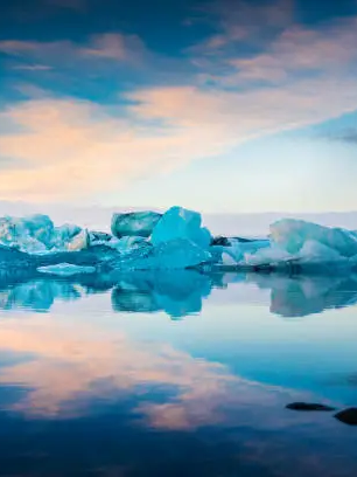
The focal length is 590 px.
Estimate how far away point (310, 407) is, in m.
3.826
